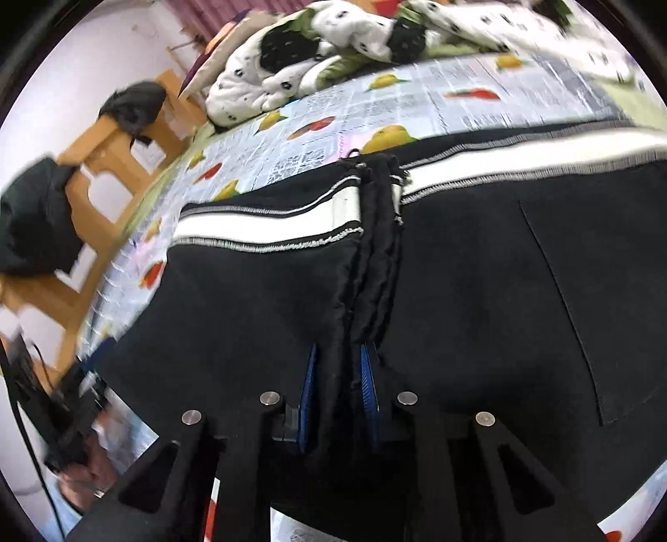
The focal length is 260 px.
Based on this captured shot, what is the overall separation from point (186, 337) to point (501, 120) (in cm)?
36.9

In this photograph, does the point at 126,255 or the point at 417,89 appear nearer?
the point at 417,89

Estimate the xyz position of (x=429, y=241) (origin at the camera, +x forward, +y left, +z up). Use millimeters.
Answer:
(147, -55, 26)

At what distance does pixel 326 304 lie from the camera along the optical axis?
135 millimetres

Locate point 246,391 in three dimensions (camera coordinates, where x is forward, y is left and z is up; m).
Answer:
(0.133, 0.053, -0.062)

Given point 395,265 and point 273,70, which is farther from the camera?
point 273,70

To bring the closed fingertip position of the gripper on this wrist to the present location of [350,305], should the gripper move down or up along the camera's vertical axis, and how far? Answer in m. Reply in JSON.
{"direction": "up", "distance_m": 0.026}

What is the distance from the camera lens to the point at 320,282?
5.69 inches

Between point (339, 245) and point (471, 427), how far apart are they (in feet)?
0.384

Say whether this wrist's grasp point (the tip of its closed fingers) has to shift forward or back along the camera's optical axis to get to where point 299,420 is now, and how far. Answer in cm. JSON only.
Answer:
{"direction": "back", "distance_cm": 5.9}

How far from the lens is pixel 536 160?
0.450 ft

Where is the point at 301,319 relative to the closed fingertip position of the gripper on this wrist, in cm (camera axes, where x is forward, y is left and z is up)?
(1.0, 2.1, 1.8)

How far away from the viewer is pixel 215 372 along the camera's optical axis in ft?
0.480

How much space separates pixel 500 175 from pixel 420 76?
331 mm

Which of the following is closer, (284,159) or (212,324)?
(212,324)

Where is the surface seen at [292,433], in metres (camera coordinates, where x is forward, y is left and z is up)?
(0.066, 0.013, -0.044)

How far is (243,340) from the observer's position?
150 mm

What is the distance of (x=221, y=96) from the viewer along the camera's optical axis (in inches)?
20.39

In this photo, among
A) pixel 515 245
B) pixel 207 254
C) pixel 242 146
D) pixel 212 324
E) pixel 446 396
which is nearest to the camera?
pixel 446 396

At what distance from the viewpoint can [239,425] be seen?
6.3cm

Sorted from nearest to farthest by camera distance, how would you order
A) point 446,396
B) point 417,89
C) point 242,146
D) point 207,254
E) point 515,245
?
1. point 446,396
2. point 515,245
3. point 207,254
4. point 417,89
5. point 242,146

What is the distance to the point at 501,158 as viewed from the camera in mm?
153

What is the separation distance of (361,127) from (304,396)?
0.314 meters

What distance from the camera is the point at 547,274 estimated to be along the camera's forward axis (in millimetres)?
106

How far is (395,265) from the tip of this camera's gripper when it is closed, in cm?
5.8

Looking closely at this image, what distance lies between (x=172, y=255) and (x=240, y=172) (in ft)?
0.620

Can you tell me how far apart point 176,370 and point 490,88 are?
0.496 metres
